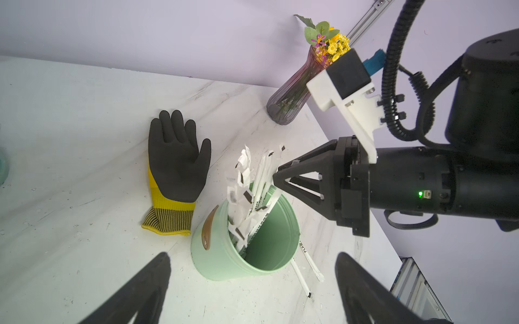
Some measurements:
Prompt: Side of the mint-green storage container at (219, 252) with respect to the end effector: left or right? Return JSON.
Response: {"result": "left"}

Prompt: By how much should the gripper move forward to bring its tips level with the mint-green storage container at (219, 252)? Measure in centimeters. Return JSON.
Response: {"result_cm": 8.2}

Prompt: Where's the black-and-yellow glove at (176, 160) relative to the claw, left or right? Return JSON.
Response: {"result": "left"}

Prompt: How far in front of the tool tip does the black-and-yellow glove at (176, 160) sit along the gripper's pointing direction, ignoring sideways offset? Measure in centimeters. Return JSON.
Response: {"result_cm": 25.0}

